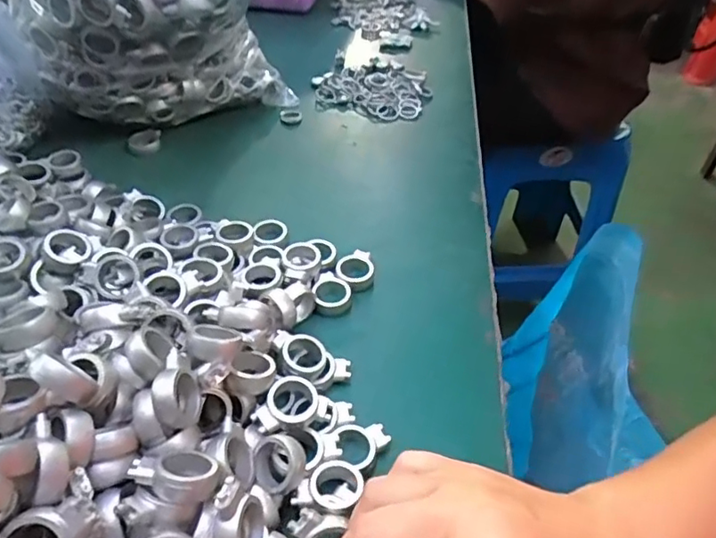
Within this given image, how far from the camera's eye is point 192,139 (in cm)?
51.1

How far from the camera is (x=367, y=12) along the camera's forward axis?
727 mm

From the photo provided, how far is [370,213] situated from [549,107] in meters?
0.595

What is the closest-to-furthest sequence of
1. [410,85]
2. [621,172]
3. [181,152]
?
1. [181,152]
2. [410,85]
3. [621,172]

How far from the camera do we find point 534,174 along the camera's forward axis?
1.005 meters

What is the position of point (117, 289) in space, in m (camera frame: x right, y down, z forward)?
(-0.142, 0.012, 0.332)

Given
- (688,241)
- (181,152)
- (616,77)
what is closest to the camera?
(181,152)

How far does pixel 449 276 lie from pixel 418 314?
0.127ft

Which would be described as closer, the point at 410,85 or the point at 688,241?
the point at 410,85

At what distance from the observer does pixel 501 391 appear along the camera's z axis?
33.1 cm

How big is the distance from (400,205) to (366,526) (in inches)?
11.08

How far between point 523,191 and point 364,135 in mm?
929

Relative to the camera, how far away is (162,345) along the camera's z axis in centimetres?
27.2

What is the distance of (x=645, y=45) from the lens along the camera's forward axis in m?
0.792

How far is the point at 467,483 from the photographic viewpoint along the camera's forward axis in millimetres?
229

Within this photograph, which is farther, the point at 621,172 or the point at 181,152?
the point at 621,172

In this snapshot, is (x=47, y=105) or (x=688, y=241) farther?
(x=688, y=241)

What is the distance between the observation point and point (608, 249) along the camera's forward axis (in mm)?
567

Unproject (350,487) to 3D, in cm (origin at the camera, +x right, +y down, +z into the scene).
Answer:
(-0.4, 10.7, 27.5)

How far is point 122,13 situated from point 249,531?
1.109 feet

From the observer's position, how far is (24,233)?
36.0 centimetres

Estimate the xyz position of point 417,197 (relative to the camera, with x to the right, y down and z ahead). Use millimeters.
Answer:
(49, -59, 463)

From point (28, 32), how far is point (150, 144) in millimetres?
119
